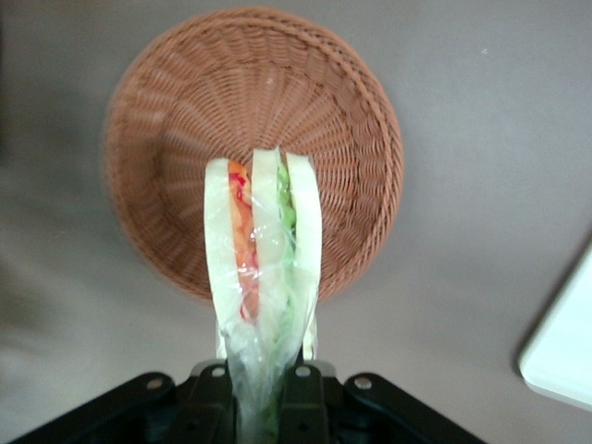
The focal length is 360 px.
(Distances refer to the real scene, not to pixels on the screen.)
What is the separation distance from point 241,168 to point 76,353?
0.470 m

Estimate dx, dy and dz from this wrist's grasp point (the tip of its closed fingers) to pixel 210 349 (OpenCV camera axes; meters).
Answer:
(-0.104, 0.109, 0.307)

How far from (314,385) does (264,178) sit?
3.84 inches

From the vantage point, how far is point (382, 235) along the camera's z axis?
346mm

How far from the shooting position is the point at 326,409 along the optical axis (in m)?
0.092

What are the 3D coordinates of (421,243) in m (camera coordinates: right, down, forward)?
(0.139, 0.019, 0.407)

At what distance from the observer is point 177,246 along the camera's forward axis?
0.400 meters

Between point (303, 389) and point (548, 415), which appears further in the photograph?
point (548, 415)

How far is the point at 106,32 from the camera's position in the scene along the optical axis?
0.371 metres

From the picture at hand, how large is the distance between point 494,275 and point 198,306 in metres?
0.358

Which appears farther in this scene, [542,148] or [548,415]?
[548,415]

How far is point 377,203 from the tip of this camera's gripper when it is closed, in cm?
21.7

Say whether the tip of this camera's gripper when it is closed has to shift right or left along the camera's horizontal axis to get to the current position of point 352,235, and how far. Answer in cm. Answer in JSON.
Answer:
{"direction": "right", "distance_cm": 6.9}

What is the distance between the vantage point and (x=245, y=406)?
0.398 feet

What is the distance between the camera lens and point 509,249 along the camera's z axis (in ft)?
1.313

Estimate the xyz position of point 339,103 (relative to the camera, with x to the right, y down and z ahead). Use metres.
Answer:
(0.041, -0.122, 0.353)

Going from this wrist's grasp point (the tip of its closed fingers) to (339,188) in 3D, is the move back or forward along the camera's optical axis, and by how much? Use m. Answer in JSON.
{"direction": "forward", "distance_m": 0.217}

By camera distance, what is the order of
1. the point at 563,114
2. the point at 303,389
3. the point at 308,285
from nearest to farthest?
the point at 303,389 < the point at 308,285 < the point at 563,114

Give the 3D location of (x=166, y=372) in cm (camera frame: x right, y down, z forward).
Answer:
(-18.0, 19.9, 48.7)

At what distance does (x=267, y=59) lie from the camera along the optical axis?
350 mm

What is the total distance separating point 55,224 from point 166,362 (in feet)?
0.741

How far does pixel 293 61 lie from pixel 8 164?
0.356 m

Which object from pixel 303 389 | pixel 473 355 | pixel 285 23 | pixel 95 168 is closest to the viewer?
pixel 303 389

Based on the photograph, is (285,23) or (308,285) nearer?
(308,285)

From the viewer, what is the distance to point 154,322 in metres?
0.466

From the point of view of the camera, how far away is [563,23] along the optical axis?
33.6cm

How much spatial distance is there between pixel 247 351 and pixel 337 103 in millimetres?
288
